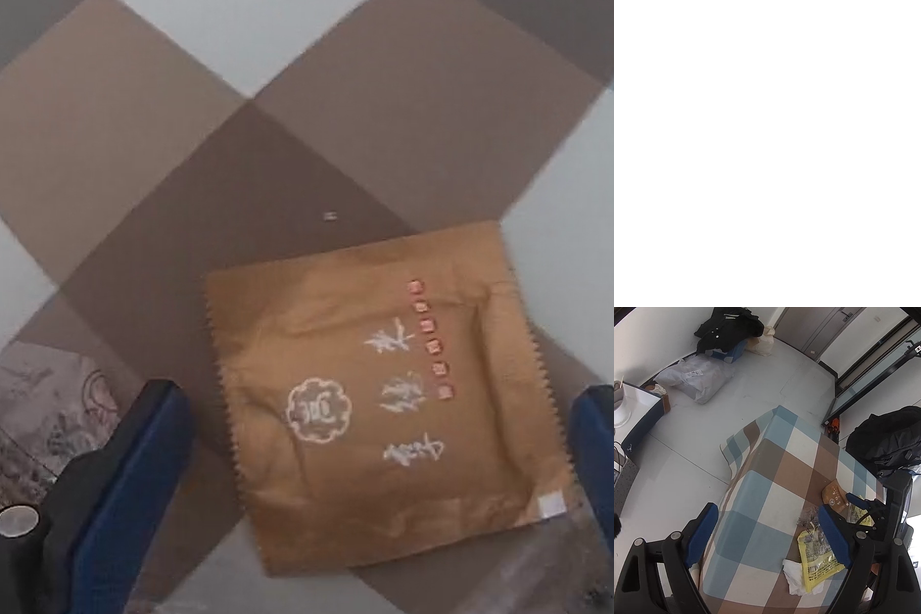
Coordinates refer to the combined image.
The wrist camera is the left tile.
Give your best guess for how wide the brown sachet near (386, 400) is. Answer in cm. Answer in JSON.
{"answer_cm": 6.4}

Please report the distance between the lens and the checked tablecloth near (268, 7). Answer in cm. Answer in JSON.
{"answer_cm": 15.5}

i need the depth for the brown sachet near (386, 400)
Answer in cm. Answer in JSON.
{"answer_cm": 11.9}

